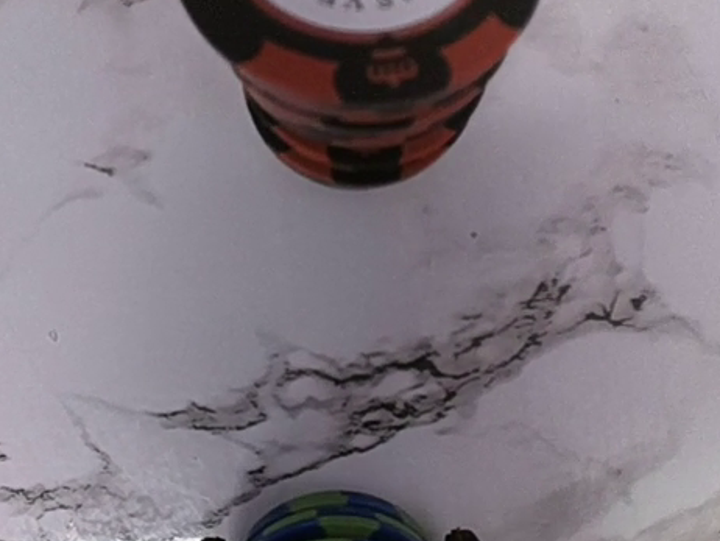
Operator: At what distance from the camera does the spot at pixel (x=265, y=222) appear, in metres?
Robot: It's 0.096 m away.
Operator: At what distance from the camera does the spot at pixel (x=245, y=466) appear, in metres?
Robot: It's 0.097 m away.
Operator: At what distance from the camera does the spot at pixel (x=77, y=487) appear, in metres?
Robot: It's 0.095 m away.
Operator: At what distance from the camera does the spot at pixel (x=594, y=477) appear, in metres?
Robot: It's 0.101 m away.
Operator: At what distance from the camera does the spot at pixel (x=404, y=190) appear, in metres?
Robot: It's 0.097 m away.
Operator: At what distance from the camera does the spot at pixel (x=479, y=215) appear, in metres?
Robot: It's 0.098 m away.
